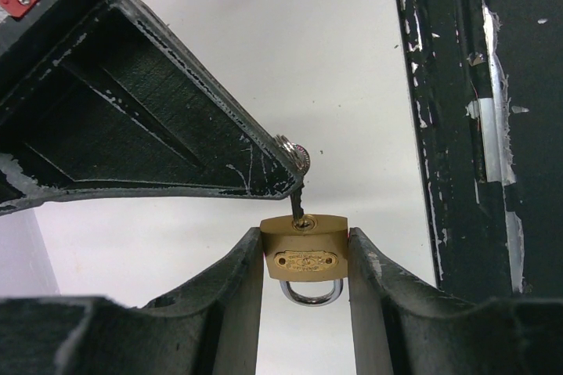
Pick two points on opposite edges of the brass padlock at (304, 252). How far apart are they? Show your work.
True size ≈ 3.0 cm
Edge pixels: (304, 215), (304, 281)
Size in pixels = 281 - 215 = 66 px
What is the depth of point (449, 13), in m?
0.270
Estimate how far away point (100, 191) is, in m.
0.109
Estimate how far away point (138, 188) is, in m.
0.114
